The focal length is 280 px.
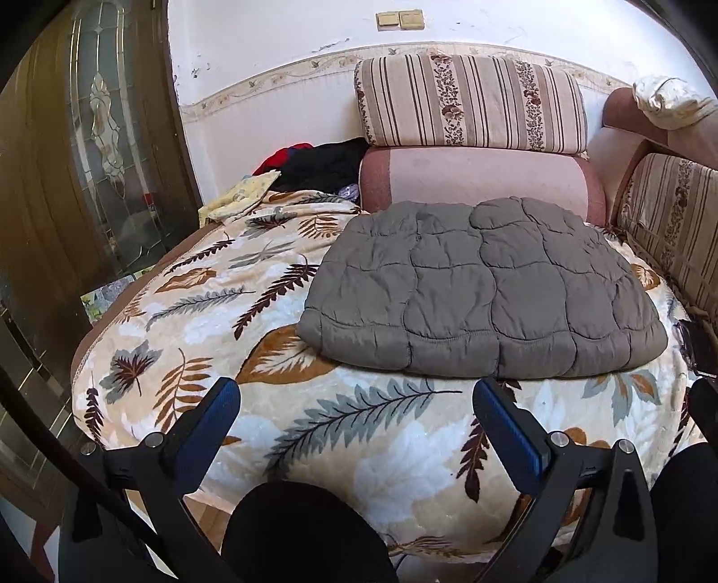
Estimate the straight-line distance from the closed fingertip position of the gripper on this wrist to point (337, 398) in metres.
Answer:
0.182

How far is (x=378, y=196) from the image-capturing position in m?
0.775

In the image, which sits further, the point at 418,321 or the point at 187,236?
the point at 187,236

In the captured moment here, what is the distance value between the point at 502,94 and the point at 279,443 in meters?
0.981

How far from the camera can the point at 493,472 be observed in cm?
20.2

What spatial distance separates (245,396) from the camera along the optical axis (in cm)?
29.9

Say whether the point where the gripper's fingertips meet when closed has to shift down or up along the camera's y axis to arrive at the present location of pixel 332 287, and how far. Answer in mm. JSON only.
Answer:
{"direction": "up", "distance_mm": 50}

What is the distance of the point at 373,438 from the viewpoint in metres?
0.254

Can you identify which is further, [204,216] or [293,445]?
[204,216]

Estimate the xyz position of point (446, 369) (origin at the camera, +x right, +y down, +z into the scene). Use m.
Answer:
(0.096, 0.075, 0.279)

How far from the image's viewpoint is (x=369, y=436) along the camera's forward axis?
25.6cm

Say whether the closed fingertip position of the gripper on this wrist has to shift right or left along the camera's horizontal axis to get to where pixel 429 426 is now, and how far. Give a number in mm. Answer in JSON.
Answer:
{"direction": "right", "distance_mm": 74}

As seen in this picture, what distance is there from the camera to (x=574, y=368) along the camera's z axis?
0.243 m

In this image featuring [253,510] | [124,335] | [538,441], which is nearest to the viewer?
[538,441]

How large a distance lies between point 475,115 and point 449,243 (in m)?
0.577

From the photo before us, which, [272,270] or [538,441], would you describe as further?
[272,270]

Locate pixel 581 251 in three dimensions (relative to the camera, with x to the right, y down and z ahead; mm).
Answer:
(335, -72, 308)

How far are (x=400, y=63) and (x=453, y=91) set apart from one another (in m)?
0.178

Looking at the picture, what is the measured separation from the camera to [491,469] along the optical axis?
0.205 m

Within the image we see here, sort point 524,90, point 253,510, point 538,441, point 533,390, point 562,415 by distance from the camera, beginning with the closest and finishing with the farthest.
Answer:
point 538,441, point 253,510, point 562,415, point 533,390, point 524,90

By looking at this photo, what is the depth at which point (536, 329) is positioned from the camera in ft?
0.814

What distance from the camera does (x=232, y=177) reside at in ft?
3.743

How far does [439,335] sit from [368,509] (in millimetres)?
190

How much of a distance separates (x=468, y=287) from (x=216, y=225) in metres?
0.838

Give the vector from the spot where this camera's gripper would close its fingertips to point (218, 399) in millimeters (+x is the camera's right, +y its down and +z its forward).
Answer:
(-51, 2, -42)

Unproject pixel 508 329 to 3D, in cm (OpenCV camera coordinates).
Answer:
(15.8, 3.1, 25.7)

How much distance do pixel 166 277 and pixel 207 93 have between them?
987mm
